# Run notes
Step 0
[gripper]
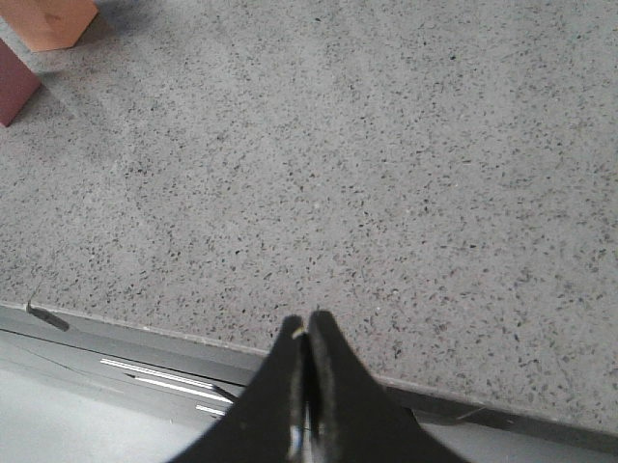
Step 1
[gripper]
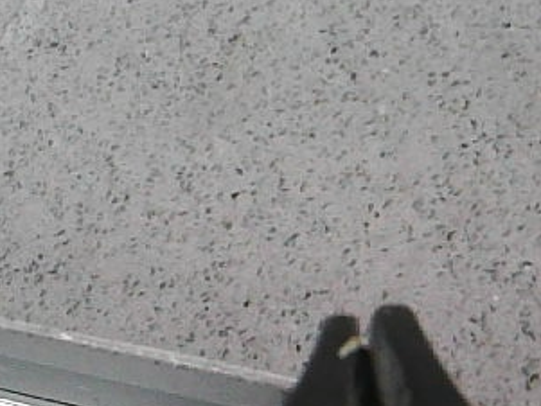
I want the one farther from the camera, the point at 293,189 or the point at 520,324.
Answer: the point at 293,189
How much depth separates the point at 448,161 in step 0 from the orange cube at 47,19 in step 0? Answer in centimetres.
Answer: 19.6 cm
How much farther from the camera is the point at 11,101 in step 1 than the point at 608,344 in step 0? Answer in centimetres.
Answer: 15.5 cm
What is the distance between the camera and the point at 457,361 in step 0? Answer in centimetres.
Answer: 21.1 cm
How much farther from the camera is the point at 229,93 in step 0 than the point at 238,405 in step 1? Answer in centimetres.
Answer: 8.9 cm
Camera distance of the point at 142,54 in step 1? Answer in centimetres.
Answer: 33.9 cm
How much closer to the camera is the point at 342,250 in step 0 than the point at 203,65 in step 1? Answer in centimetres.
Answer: 6.2 cm
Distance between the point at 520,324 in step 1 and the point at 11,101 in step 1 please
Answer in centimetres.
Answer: 21.7 cm
